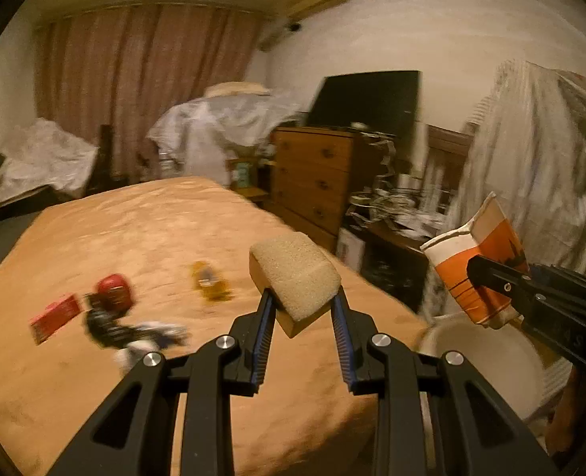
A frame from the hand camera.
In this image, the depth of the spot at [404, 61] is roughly 114cm.
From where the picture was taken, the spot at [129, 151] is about 186cm away.
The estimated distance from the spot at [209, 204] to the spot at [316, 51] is 184cm.
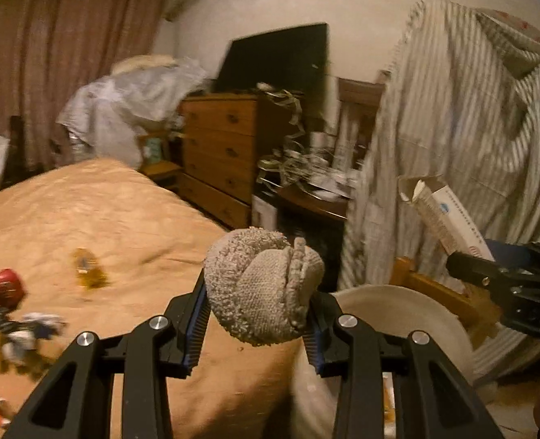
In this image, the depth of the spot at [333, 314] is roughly 8cm.
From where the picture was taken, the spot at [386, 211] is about 72cm away.
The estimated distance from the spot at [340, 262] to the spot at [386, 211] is 27cm.
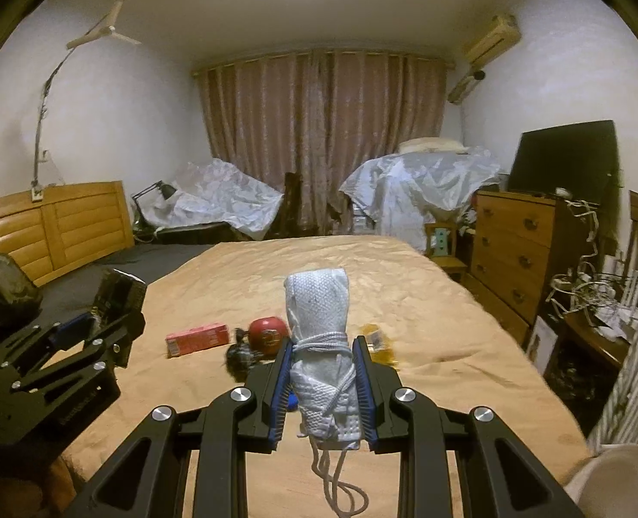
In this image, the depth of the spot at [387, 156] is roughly 229cm.
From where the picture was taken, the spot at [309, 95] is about 224cm away.
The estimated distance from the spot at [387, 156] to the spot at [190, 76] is 233cm.
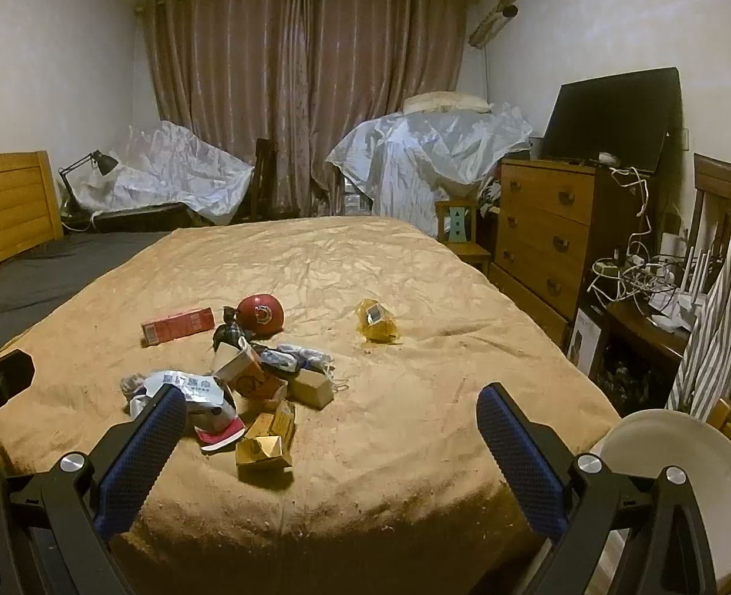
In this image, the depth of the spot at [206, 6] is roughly 189cm.
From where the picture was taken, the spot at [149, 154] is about 193cm away.
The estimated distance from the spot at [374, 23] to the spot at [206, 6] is 135cm.
